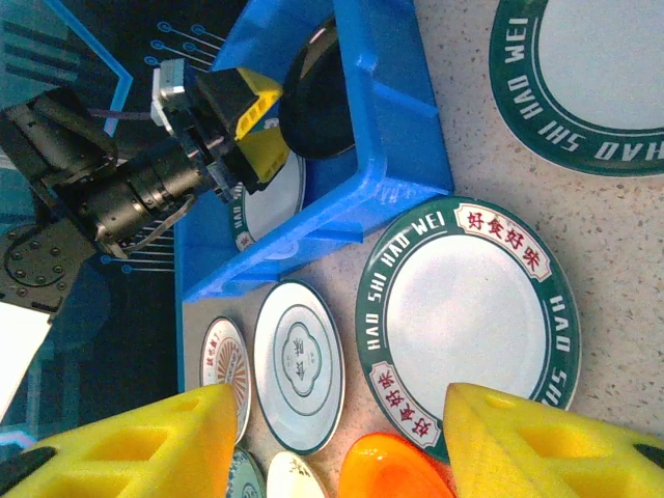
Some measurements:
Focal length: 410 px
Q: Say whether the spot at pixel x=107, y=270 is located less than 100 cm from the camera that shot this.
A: Yes
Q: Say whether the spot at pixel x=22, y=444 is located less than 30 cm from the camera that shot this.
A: No
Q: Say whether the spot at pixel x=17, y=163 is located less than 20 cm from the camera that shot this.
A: No
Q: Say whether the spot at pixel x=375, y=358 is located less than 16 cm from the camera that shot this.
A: No
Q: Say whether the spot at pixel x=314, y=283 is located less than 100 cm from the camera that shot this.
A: Yes
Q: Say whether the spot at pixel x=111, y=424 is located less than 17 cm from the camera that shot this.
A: Yes
